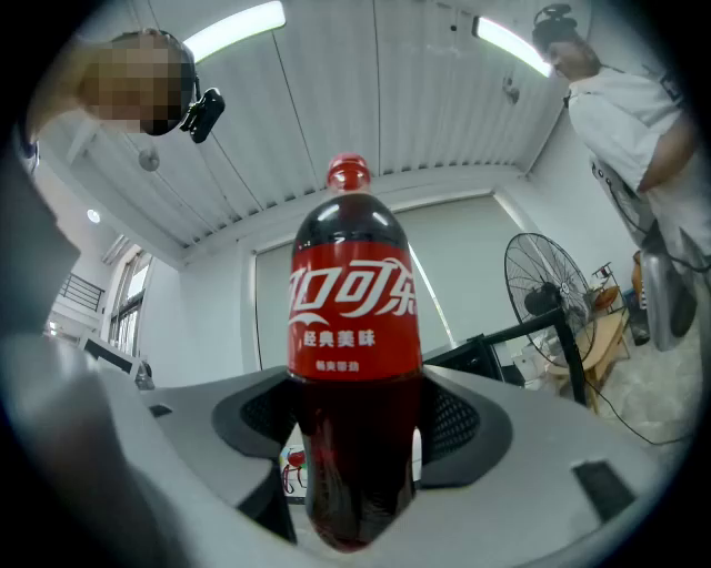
As far as I can tell, pixel (324, 170) is 5.5 ft from the camera.
Of pixel (426, 199) and pixel (453, 314), the more remote from the camera is pixel (426, 199).
Between pixel (471, 285) and pixel (269, 240), the object deeper in the scene is pixel (269, 240).
Pixel (256, 242) appears at a camera distance of 6.2 ft.
Pixel (472, 221) sits 6.1 ft from the camera.
A string stretched from pixel (453, 314) to pixel (269, 240) would measure 7.3 ft.
The estimated distance from pixel (324, 170) to pixel (426, 199) is 4.3 ft.
